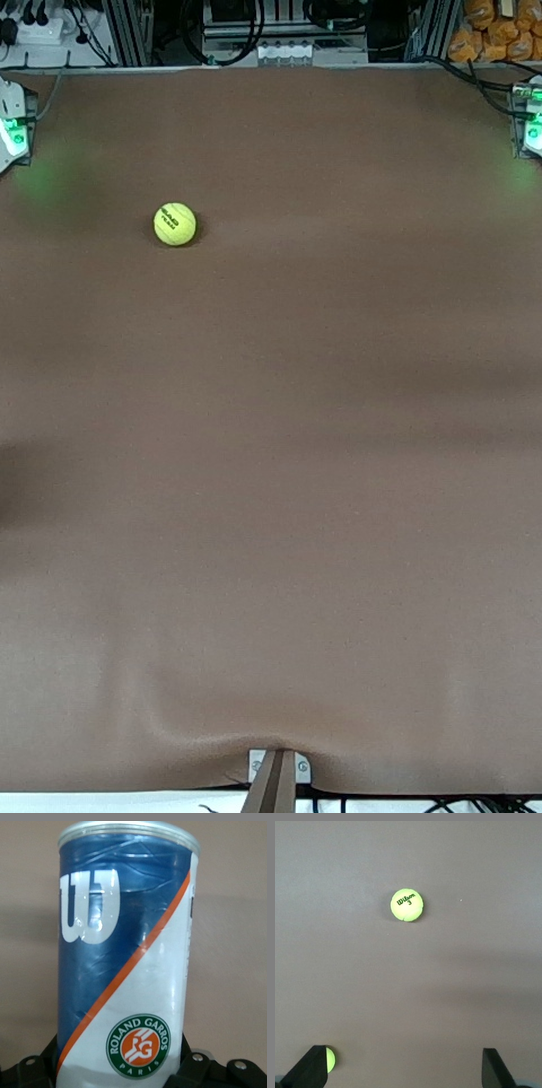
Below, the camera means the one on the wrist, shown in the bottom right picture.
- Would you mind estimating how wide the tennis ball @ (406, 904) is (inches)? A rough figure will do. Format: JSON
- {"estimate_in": 3}
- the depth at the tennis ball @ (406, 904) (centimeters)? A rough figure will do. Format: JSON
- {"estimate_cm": 54}
